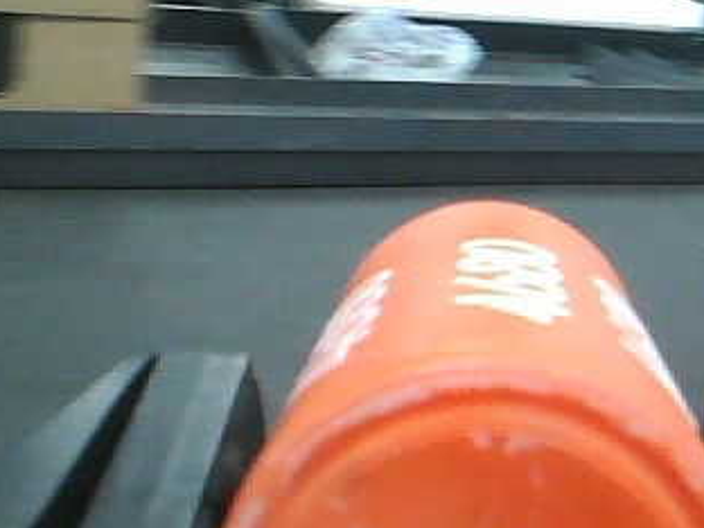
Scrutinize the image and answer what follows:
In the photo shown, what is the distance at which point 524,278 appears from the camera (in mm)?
131

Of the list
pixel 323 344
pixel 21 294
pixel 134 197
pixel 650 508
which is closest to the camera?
pixel 650 508

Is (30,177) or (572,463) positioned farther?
(30,177)

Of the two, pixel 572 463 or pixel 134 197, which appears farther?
pixel 134 197

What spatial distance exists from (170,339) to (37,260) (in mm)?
161

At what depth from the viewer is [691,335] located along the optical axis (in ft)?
2.907

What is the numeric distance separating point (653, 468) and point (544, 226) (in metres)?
0.074

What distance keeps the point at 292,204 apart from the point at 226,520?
3.132 ft

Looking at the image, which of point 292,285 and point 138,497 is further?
point 292,285

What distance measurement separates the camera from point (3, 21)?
946 mm

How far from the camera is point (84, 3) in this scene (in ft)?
3.137

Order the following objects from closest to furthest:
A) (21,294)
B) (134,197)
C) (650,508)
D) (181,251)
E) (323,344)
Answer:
1. (650,508)
2. (323,344)
3. (21,294)
4. (181,251)
5. (134,197)

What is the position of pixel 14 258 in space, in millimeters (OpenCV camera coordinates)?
(-258, -7, 903)

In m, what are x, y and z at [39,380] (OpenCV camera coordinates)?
(-0.195, 0.071, 0.750)

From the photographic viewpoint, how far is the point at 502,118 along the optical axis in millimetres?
1091

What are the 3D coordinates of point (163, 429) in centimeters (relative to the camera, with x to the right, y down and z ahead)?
(-1.7, 1.4, 10.5)

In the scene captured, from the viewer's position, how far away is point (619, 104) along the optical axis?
1389 millimetres

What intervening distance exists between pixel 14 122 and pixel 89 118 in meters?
0.058

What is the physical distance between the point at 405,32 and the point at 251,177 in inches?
33.40

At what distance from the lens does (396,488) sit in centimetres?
9.7

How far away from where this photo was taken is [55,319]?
82.4 centimetres

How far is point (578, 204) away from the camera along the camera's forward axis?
3.702 feet

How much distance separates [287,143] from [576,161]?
308mm
